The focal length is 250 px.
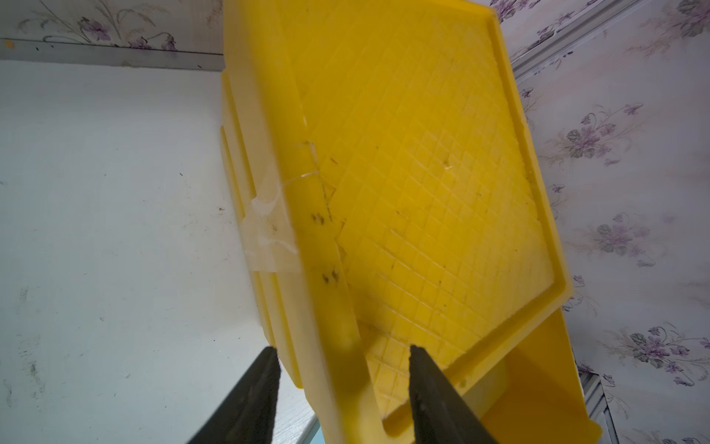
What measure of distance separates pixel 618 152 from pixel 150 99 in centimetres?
82.1

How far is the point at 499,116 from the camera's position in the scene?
17.3cm

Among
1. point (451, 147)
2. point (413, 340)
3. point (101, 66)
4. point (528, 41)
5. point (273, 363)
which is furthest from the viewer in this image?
point (528, 41)

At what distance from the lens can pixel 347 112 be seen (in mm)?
115

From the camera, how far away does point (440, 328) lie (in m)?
0.122

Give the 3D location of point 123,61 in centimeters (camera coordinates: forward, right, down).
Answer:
(27.3, -25.1, -16.3)

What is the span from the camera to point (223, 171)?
0.959ft

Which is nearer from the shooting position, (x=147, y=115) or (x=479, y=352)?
(x=479, y=352)

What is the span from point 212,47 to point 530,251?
399 mm

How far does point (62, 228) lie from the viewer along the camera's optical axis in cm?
22.4

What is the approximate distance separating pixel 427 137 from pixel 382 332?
0.318 ft

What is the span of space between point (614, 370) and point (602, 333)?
0.084 m

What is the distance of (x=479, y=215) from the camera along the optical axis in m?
0.148

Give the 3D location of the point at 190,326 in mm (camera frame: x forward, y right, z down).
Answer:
(257, -165, 104)

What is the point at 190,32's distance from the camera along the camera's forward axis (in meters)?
0.289

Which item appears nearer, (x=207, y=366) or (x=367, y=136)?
(x=367, y=136)

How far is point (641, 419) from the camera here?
57.7 centimetres

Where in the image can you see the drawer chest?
(422, 154)
